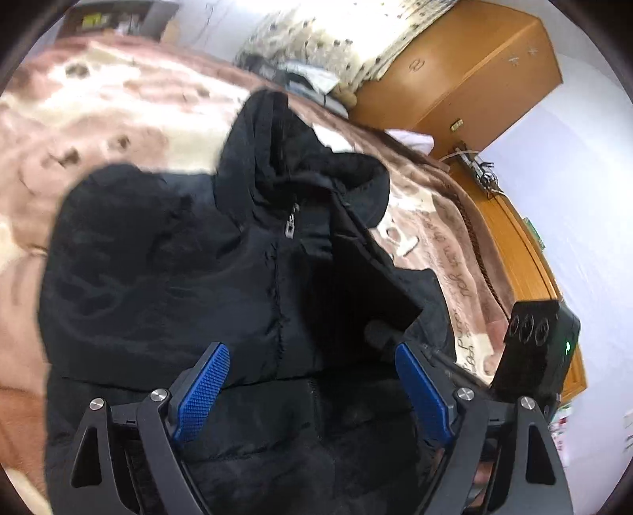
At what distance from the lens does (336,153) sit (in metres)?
0.389

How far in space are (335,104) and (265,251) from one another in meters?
1.490

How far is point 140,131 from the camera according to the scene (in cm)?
24.4

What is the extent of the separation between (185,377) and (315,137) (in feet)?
1.461

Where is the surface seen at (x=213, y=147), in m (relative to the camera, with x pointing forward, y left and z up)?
(0.332, 0.166, 0.211)

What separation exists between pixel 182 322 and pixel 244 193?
16.4cm

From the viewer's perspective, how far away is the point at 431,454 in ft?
0.819

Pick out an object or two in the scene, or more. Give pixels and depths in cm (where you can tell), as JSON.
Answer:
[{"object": "hood", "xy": [317, 159], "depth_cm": 38.7}, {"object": "black puffer jacket", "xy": [166, 269], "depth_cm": 16.0}, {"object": "brown blanket", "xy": [99, 103]}]

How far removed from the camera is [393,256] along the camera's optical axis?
507 millimetres

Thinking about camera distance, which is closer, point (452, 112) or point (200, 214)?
point (200, 214)

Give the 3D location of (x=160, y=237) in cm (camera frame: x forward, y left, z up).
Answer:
(15.6, 11.7, 3.0)

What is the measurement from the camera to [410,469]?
0.214 meters

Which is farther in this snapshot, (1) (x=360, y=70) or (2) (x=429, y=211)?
(1) (x=360, y=70)

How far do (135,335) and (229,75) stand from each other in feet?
2.717

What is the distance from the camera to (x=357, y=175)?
37.4 cm

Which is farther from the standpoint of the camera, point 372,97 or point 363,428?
point 372,97

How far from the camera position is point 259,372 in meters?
0.181

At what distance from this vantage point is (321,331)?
22.7cm
